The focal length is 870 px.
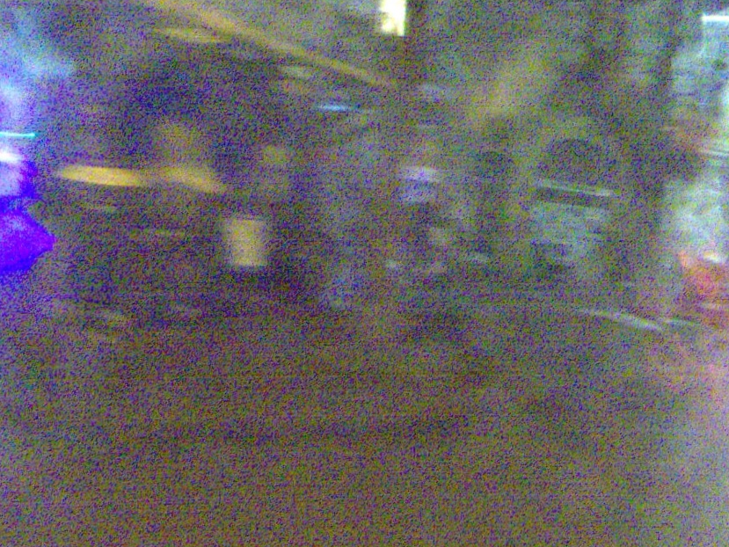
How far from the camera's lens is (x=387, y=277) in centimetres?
793

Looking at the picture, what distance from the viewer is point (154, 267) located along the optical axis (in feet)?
25.1

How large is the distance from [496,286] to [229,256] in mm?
10011

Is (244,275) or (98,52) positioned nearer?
(98,52)

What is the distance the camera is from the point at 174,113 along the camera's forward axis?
29.7 feet

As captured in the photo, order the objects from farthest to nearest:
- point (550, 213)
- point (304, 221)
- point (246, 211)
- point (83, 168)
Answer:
point (550, 213), point (304, 221), point (246, 211), point (83, 168)

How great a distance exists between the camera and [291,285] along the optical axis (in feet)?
35.6

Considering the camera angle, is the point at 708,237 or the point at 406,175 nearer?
the point at 406,175

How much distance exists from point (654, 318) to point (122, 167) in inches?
403

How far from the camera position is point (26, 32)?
8099 millimetres

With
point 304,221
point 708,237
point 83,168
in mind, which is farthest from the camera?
point 708,237

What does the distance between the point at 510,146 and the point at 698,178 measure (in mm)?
7946

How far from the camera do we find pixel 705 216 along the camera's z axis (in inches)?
1178

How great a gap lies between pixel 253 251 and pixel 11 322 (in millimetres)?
2333

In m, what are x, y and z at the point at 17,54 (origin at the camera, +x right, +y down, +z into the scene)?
(-3.08, -1.91, 8.27)

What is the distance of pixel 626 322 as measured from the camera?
14.1m

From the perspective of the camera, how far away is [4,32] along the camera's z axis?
27.2 ft

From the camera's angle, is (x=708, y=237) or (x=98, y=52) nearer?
(x=98, y=52)

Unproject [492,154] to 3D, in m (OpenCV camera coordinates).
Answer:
(3.57, -3.16, 23.65)

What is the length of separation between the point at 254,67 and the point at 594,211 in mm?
17045

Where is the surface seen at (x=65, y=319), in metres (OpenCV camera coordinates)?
(-2.52, 0.37, 7.96)

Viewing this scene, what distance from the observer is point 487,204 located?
936 inches

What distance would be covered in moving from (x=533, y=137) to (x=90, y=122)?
17180 mm
